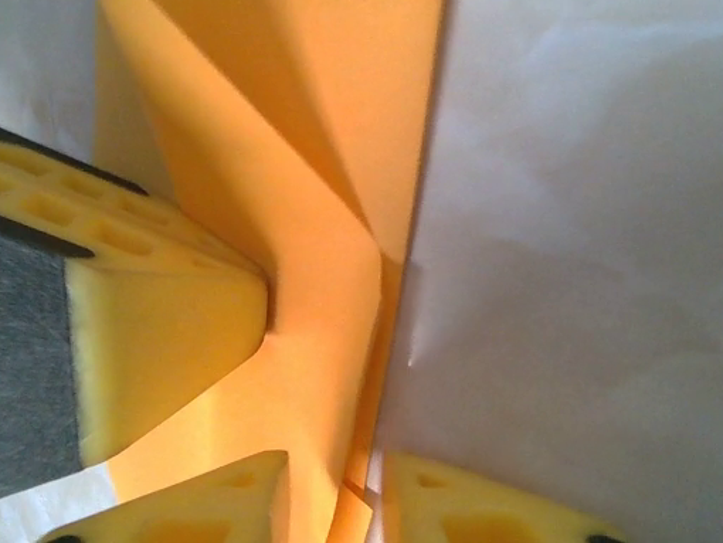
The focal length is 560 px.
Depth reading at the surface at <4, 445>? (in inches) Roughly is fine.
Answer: 3
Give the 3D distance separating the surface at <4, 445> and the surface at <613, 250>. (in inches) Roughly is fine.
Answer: 4
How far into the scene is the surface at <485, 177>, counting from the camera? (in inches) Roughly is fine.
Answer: 3
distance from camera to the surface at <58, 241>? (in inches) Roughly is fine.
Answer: 3
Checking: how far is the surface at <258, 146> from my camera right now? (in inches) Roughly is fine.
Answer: 4
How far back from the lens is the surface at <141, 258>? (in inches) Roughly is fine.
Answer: 3
